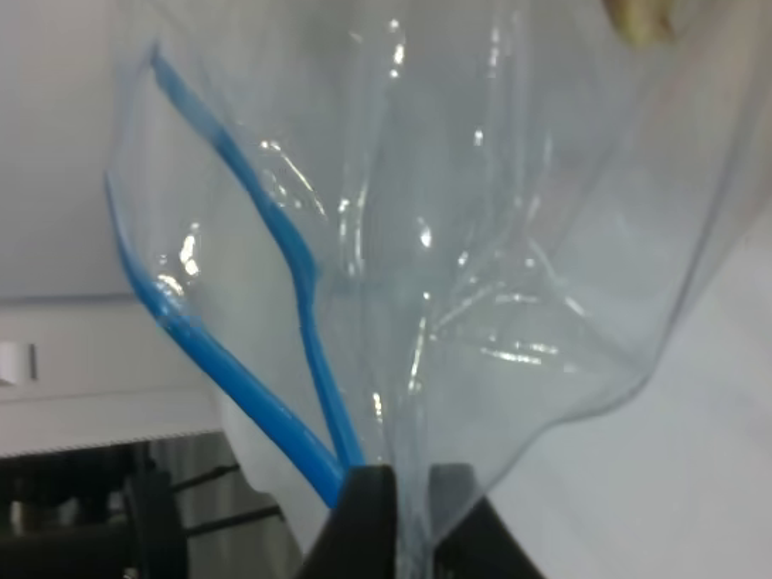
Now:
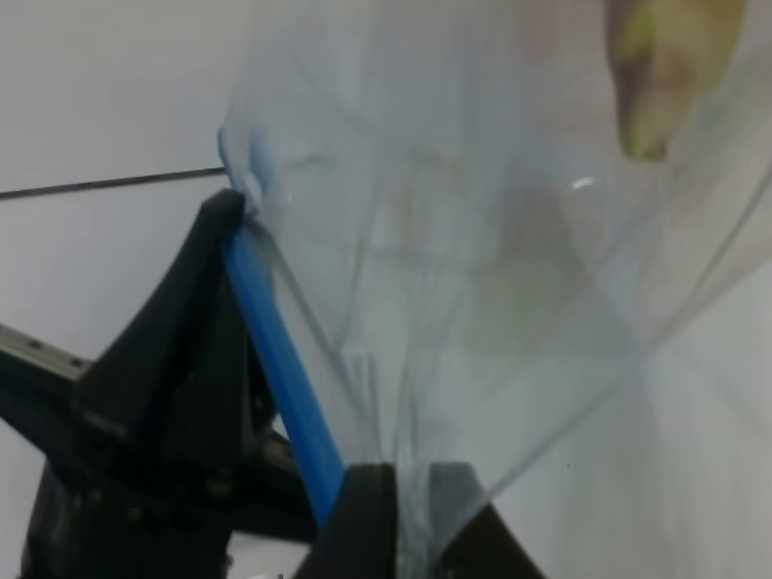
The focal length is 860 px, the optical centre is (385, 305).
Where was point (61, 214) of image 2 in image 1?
out of view
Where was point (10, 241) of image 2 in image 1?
out of view
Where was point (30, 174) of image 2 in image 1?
out of view
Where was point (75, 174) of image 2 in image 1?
out of view
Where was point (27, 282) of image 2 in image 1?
out of view
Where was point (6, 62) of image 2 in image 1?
out of view
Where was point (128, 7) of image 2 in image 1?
out of view
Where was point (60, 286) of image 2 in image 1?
out of view
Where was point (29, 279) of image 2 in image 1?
out of view
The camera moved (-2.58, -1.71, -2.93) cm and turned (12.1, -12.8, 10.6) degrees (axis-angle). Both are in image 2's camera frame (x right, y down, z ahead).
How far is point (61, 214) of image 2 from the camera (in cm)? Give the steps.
In image 1: out of view, so can't triangulate
Depth ≈ 67.4 cm
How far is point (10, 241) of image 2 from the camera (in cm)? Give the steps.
In image 1: out of view, so can't triangulate
Depth ≈ 66.5 cm
